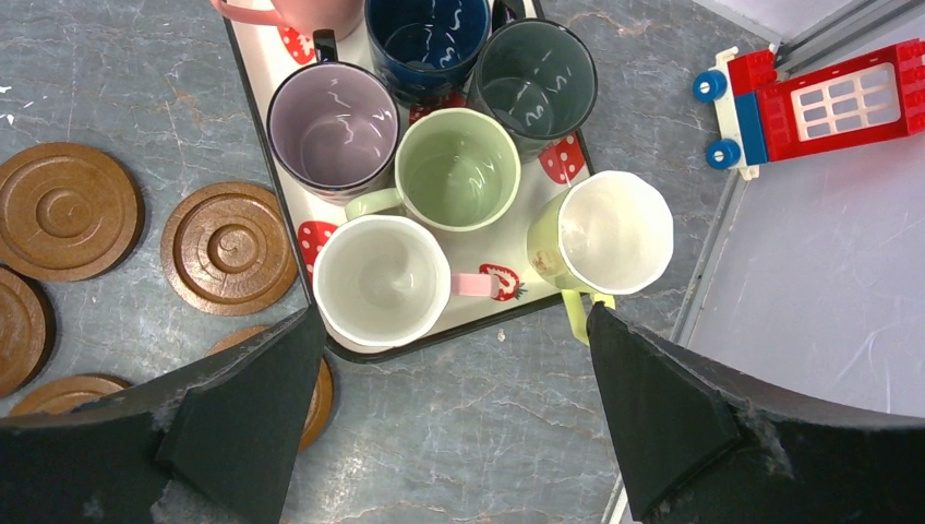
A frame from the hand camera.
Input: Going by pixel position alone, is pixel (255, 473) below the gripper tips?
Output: Yes.
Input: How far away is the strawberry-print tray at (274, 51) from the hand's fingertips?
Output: Close to 35.5 cm.
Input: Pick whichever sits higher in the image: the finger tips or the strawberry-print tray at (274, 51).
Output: In the image, the strawberry-print tray at (274, 51) appears higher than the finger tips.
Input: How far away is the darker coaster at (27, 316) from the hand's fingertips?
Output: Close to 39.3 cm.
